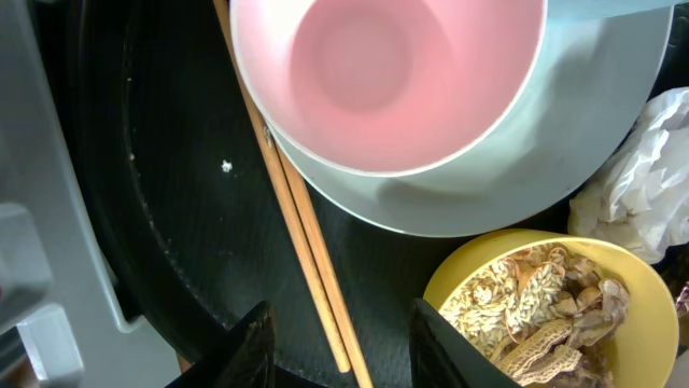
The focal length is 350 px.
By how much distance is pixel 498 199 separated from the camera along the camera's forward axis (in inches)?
7.08

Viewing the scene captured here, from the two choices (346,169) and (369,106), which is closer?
(346,169)

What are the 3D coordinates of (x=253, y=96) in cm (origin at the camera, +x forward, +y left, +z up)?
(8.8, 2.3, 2.5)

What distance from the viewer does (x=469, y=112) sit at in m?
0.10

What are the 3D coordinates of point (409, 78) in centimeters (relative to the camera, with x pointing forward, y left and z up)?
(16.4, -3.0, 5.5)

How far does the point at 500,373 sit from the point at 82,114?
18.1cm

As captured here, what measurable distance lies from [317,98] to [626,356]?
0.20 m

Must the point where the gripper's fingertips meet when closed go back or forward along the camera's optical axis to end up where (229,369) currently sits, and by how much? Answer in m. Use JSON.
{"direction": "back", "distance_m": 0.035}

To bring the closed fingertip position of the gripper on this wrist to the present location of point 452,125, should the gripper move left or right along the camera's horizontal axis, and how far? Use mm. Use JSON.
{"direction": "right", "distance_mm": 34}

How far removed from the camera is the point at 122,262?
6.57 inches

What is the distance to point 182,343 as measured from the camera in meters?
0.18

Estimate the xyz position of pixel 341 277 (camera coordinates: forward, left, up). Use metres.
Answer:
(0.196, 0.002, -0.046)

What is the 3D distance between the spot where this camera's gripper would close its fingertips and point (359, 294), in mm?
107

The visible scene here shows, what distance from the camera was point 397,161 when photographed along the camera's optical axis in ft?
0.33

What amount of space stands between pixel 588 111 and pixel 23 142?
0.25 m

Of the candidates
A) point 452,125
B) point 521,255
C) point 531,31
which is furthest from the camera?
point 521,255

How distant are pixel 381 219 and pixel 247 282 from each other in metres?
0.08

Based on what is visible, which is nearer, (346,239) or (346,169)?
(346,169)

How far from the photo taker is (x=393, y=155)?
108mm

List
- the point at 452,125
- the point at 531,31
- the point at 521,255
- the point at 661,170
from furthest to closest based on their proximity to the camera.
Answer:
1. the point at 521,255
2. the point at 661,170
3. the point at 452,125
4. the point at 531,31

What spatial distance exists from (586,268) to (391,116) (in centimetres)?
13.0

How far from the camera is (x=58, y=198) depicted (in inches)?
5.39

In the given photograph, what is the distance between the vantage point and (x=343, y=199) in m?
0.17

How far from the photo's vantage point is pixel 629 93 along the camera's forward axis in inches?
6.51

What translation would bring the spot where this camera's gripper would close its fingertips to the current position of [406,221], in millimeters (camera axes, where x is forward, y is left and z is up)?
(78, -31, 20)

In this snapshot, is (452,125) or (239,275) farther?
(239,275)

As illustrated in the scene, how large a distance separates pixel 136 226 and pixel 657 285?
0.813 feet
